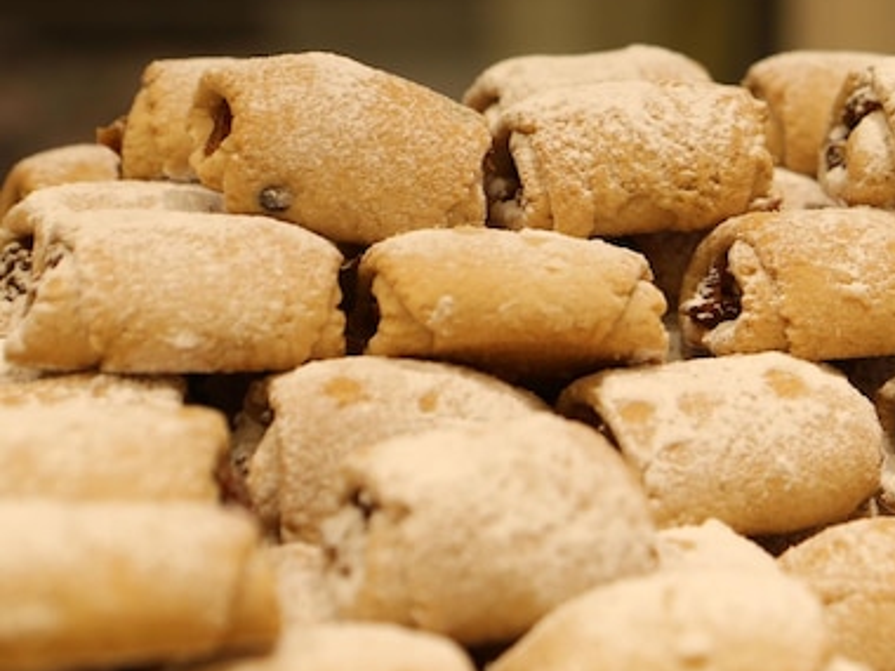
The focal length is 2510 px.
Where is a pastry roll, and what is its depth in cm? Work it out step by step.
Pixel: (484, 526)
Endpoints: (326, 547), (646, 505)
Apparent size = √((646 − 326)² + (547 − 505)²) = 323 px
Actual size ≈ 5.5 cm
Depth = focal length × actual size ÷ apparent size = 2510 × 5.5 ÷ 323 = 42.7 cm
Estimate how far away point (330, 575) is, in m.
0.44
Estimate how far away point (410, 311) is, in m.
0.49
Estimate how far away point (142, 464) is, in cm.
43.2
